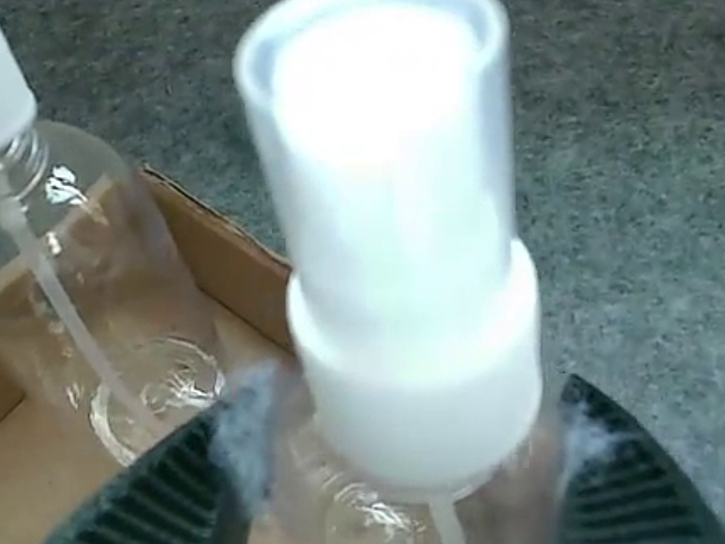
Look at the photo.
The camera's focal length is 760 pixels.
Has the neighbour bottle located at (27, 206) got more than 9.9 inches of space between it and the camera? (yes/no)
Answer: no
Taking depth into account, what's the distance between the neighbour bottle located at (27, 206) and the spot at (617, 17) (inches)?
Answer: 8.4
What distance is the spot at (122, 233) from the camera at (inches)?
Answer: 5.1
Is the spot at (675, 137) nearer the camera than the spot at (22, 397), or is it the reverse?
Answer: spot at (22, 397)
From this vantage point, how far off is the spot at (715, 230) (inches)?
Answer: 8.6
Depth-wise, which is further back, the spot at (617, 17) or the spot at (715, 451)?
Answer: spot at (617, 17)
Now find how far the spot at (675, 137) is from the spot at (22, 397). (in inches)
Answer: 7.9
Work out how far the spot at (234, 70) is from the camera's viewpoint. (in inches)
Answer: 10.2
